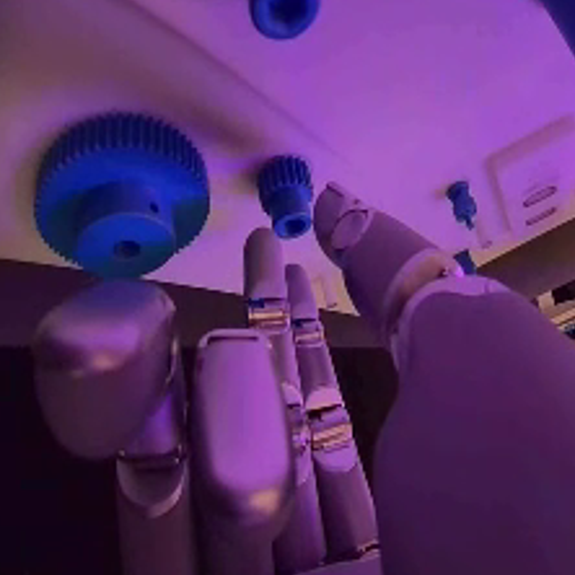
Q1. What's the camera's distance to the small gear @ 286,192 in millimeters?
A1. 131 mm

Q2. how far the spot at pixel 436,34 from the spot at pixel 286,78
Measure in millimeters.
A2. 44 mm

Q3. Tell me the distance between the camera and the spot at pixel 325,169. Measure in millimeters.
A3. 147 mm

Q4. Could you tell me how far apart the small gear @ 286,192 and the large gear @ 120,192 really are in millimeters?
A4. 58 mm

